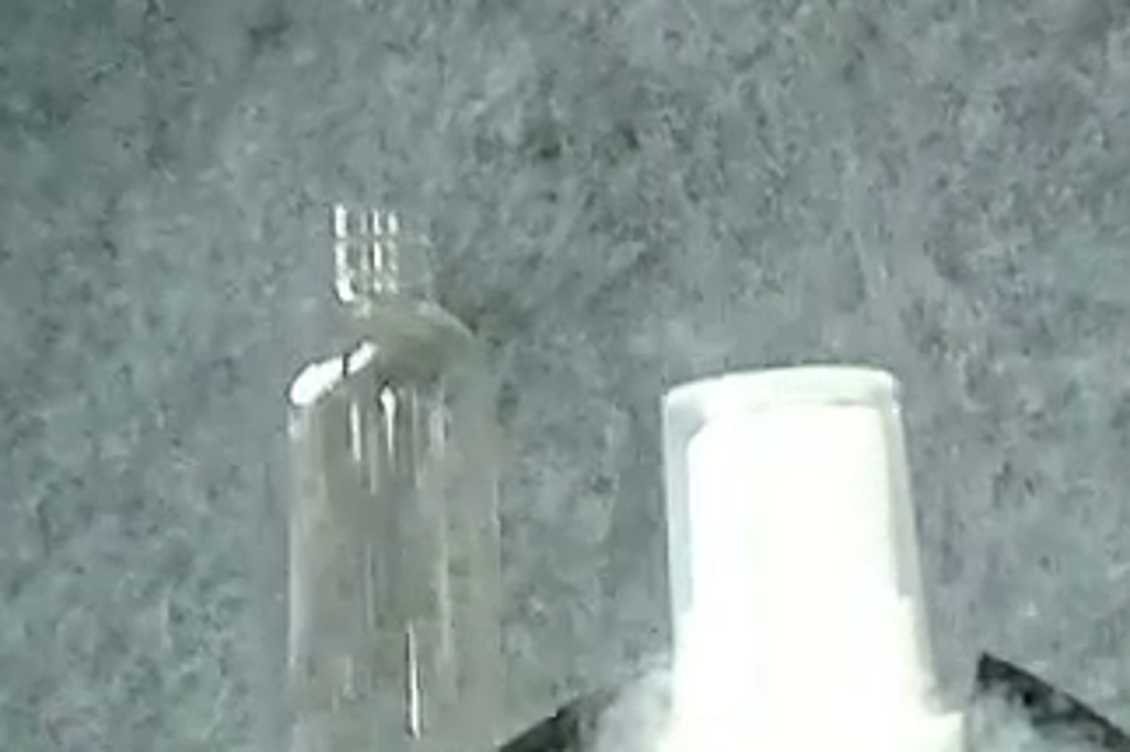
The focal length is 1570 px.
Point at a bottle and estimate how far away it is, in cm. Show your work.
Location: (397, 428)
Opposite edges: (288, 542), (495, 542)
Size in pixels = 495 - 288 = 207 px
Actual size ~ 3.9 cm
Distance from the camera = focal length * actual size / size in pixels = 1570 * 3.9 / 207 = 29.6 cm
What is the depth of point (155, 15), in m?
0.29
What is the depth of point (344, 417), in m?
0.29
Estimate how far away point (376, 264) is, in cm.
28.6
